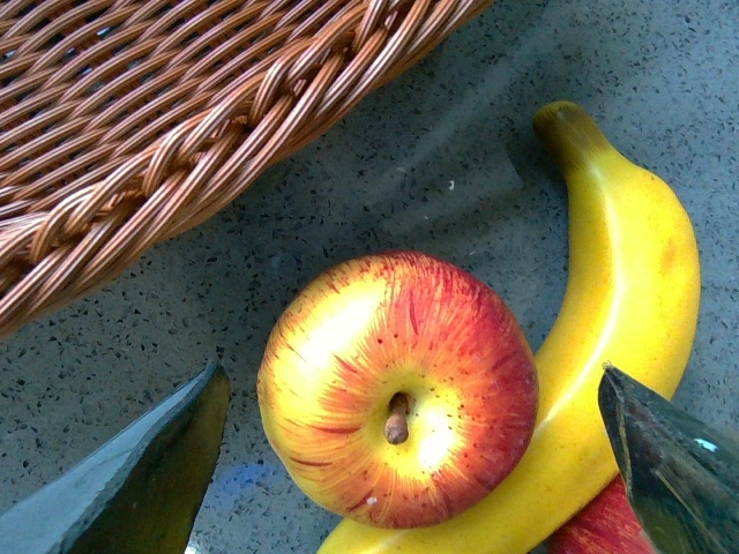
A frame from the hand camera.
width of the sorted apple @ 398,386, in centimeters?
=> It measures about 6.5 cm.
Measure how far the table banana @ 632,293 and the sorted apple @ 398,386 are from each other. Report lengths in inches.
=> Looks like 3.5 in.
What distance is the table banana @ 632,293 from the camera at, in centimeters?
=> Close to 14.5 cm.
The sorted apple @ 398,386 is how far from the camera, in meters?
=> The camera is 0.108 m from the sorted apple @ 398,386.
